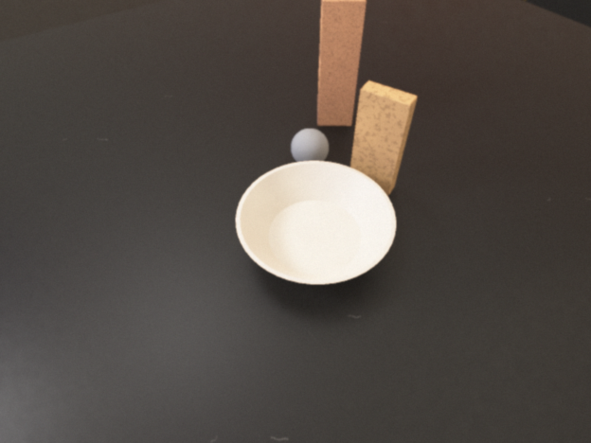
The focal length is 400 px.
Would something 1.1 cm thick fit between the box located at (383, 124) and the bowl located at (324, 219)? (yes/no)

yes

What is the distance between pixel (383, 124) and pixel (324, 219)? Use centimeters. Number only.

10.1

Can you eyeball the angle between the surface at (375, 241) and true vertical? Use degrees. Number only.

39

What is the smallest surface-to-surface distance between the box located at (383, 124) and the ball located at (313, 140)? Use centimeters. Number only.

3.0

